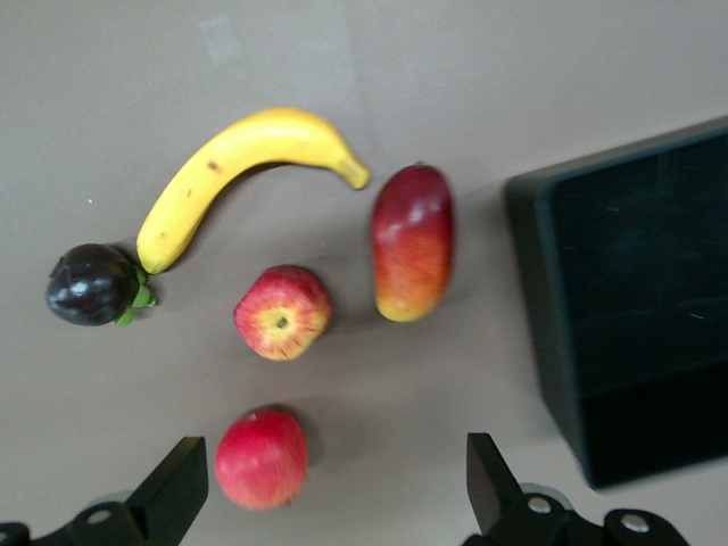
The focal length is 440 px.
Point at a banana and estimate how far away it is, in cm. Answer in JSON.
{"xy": [276, 135], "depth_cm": 30.7}
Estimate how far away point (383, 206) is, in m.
0.317
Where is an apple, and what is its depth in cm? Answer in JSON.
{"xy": [281, 313], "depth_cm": 31.9}
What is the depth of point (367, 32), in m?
0.323
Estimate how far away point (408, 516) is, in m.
0.449
